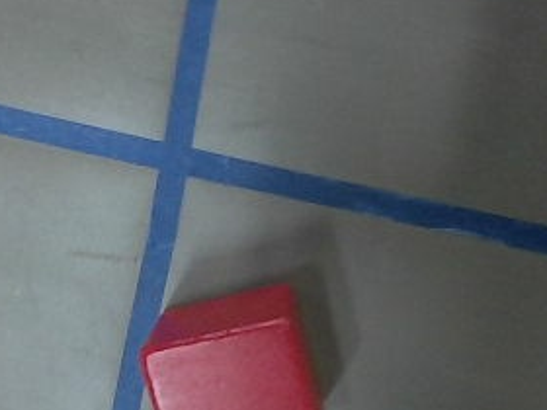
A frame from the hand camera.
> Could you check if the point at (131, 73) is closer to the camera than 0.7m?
yes
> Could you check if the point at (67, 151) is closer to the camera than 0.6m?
yes
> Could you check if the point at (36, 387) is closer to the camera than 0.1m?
no
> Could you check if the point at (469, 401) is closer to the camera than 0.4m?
yes
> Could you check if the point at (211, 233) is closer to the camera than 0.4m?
yes
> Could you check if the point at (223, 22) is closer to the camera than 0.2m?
no
